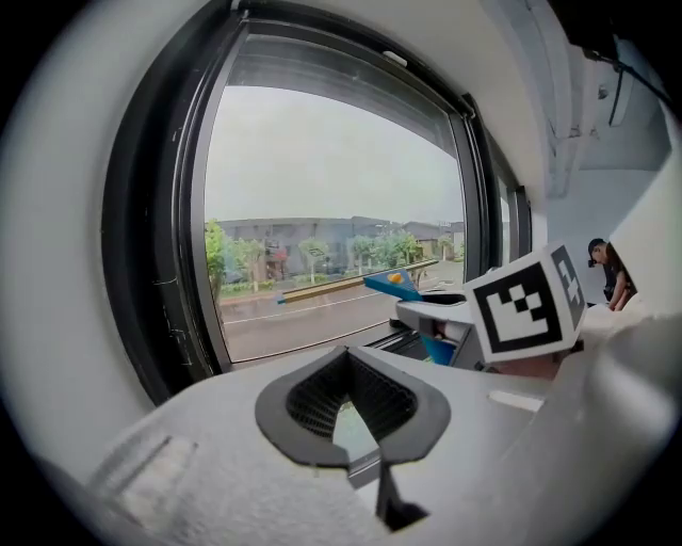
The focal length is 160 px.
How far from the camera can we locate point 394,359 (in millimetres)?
84

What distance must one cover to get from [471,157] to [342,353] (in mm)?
757

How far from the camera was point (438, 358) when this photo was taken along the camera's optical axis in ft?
0.564

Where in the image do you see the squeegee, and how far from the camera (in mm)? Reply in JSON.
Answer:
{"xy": [392, 283], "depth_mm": 225}

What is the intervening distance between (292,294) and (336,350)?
0.336 ft

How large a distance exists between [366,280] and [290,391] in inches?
7.25

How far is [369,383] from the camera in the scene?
79mm

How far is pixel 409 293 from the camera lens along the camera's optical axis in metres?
0.213

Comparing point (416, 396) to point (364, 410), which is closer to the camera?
point (416, 396)

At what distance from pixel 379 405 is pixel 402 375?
0.025 meters

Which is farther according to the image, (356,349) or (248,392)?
(356,349)

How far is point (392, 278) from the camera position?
0.229 meters

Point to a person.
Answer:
[610,267]

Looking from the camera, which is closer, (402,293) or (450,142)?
(402,293)

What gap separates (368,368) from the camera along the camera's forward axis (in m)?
0.080

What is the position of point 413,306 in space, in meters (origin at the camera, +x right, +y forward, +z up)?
(0.085, 0.181, -0.044)

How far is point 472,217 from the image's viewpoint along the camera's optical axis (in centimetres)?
48.8

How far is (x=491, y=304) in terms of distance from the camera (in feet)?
0.277

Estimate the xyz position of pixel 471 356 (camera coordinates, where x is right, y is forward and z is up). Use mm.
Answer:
(102, 99, -70)
